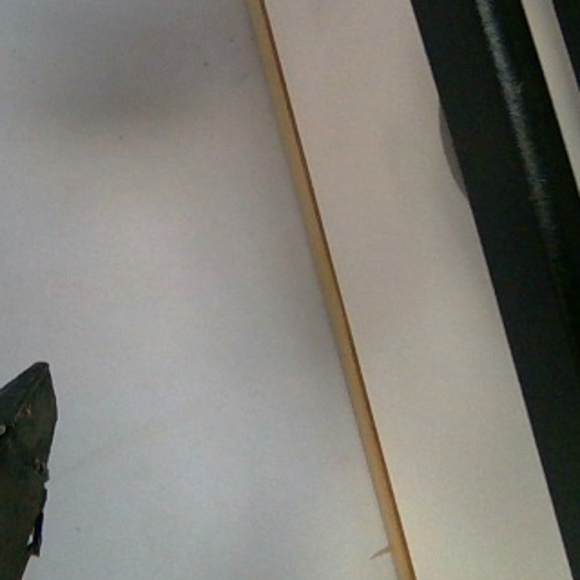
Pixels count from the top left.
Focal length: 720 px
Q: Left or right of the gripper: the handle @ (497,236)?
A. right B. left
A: A.
